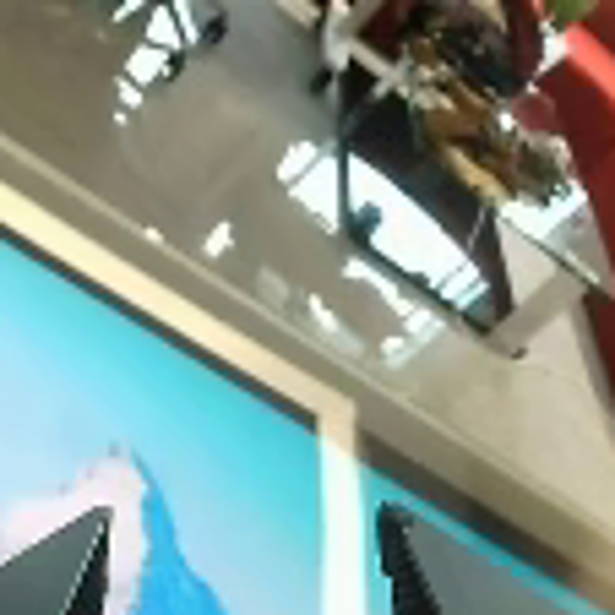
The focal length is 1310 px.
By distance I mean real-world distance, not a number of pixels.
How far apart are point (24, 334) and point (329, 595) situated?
0.287m

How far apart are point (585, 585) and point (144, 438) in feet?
1.845

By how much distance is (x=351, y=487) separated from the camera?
1074mm

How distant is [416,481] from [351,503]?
0.133 metres

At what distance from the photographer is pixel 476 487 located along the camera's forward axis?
127.2 centimetres

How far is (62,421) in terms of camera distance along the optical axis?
87.2 cm

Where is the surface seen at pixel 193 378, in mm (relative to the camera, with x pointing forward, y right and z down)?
(1025, -90, 56)

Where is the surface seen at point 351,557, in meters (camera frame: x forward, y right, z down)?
(0.997, 0.033, 0.191)

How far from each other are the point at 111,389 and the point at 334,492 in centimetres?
21.7

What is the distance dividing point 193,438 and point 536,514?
47.4 cm

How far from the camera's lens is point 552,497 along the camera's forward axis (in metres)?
1.315

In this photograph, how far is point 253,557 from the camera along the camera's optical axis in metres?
0.908

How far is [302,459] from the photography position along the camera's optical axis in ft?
3.449

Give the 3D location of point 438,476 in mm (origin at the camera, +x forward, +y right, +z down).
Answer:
(1218, 120, 156)

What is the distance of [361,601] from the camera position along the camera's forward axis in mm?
963

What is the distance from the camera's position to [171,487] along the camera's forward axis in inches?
35.48

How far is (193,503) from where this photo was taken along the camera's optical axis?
90.6 centimetres
